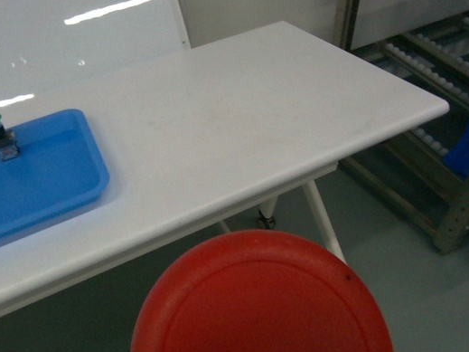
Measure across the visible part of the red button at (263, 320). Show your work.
Real span ≈ 5.1 cm
Edges: (136, 320), (384, 320)
Span in pixels = 384 - 136 = 248 px
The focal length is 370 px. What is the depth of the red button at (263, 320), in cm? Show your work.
Distance from the camera = focal length · real span / span in pixels = 370 · 5.1 / 248 = 7.6 cm
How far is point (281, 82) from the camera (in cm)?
70.6
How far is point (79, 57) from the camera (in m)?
0.799
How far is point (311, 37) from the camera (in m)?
0.827
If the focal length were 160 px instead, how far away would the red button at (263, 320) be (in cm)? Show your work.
Distance from the camera = focal length · real span / span in pixels = 160 · 5.1 / 248 = 3.3 cm
